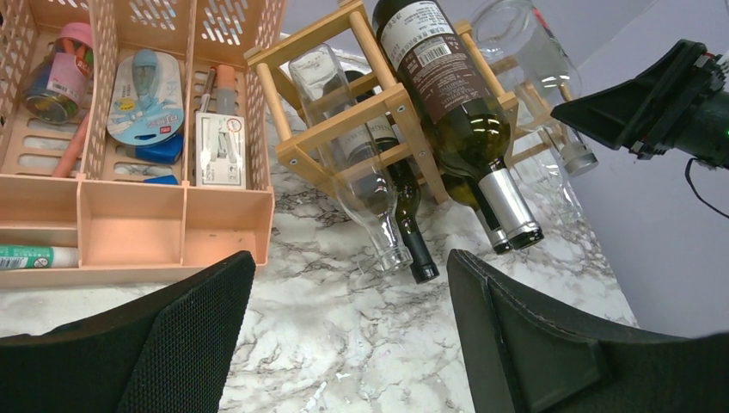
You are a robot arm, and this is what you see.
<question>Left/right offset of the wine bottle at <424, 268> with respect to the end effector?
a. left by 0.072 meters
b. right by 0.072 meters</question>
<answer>b</answer>
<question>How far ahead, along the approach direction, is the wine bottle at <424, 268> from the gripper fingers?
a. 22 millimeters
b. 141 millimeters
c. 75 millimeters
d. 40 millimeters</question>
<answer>b</answer>
